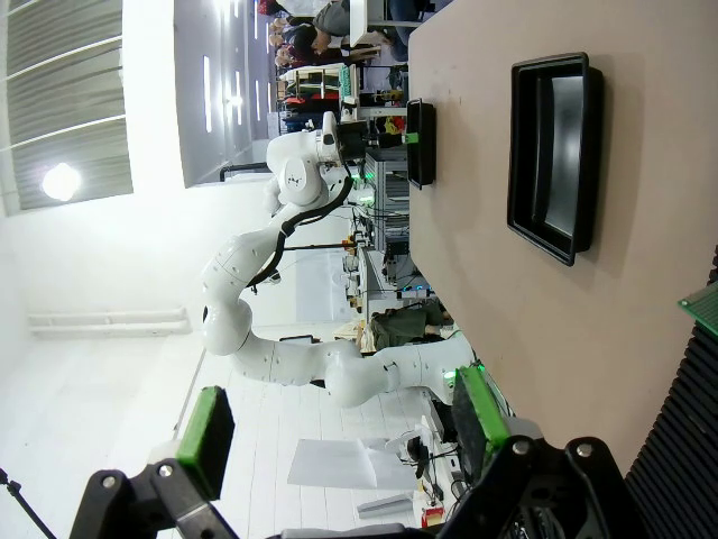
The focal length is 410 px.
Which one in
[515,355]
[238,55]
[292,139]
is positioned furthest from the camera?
[238,55]

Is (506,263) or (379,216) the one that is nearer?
(506,263)

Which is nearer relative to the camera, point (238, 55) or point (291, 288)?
point (291, 288)

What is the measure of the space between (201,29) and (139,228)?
2566 millimetres

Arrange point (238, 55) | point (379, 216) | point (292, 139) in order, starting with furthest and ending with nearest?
point (238, 55) → point (379, 216) → point (292, 139)

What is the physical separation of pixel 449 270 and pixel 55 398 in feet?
13.592

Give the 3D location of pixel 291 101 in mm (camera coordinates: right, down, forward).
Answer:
(-713, -1778, 3780)

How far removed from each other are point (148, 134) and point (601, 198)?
4.438 meters

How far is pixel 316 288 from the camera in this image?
110.82 inches

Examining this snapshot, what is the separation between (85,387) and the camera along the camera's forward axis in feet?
11.029

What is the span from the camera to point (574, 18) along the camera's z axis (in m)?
0.295

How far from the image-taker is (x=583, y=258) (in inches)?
13.95

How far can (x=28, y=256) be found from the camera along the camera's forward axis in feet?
12.557

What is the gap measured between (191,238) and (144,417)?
2.019 metres

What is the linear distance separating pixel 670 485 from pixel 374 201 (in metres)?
2.430

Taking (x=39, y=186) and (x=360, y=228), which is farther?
(x=39, y=186)

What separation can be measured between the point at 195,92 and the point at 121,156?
1.173 metres

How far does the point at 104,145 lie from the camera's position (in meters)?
3.675

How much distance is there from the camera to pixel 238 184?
415.7cm

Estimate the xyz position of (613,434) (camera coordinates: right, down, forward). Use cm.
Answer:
(23.1, 14.3, 30.5)

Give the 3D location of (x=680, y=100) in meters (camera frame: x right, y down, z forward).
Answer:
(0.224, -0.125, 0.202)

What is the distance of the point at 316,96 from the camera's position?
12.259 ft

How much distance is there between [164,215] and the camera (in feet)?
13.379
